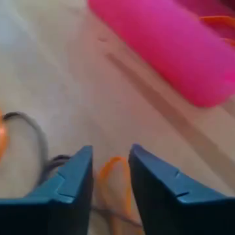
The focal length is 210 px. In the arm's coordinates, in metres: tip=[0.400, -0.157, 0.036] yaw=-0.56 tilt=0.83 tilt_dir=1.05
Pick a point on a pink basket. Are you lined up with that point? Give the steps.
Pink basket: pixel (187, 52)
Spot straight below the gripper: (111, 172)
Gap right in the image ≈ 0.049 m
Gap up in the image ≈ 0.065 m
Image right, in the arm's axes = (cos(yaw), sin(yaw)) = (cos(-0.56), sin(-0.56)) = (0.847, -0.531)
Image up, in the arm's axes = (-sin(yaw), cos(yaw)) = (0.531, 0.847)
Move = gap right × image right + gap up × image up = 0.049 × (0.847, -0.531) + 0.065 × (0.531, 0.847) = (0.076, 0.029) m
New position = tip + move = (0.400, -0.157) + (0.076, 0.029) = (0.476, -0.128) m
Length of the move = √(0.076² + 0.029²) = 0.081 m
Lined up (within 0.02 m)? 0.081 ≥ 0.02, so no
